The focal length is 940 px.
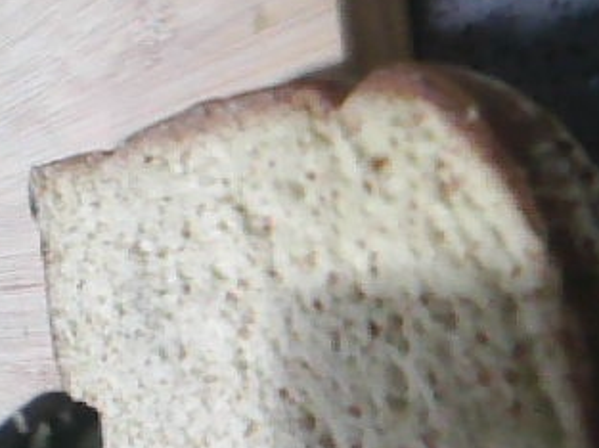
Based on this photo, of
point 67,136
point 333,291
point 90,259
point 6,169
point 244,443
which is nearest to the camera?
point 333,291

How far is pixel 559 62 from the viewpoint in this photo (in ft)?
0.462

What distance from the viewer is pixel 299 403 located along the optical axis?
143 millimetres

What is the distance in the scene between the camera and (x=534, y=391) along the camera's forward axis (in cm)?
10.8

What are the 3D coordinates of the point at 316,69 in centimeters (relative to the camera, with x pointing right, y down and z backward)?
(0.3, -2.7, -16.2)

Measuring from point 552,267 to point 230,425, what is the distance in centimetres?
7.3

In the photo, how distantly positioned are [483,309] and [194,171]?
6.6cm

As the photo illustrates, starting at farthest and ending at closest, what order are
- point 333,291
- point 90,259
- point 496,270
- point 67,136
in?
point 67,136, point 90,259, point 333,291, point 496,270

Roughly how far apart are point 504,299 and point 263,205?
0.049m

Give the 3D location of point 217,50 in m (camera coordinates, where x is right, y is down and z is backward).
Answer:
(-0.016, -0.034, -0.187)

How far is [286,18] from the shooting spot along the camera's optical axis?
16.8cm

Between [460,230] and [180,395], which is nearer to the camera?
[460,230]

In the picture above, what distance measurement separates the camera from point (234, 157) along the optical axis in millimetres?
151

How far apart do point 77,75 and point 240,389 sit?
114mm

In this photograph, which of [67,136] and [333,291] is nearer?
[333,291]

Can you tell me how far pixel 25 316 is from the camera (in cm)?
27.6

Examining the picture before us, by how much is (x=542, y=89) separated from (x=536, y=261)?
0.047m

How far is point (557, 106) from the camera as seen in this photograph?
5.59 inches

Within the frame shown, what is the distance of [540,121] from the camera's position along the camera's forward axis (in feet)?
0.365

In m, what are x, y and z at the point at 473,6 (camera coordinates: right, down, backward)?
(0.029, -0.036, -0.154)

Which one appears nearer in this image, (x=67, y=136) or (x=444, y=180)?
(x=444, y=180)

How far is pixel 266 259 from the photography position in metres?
0.147
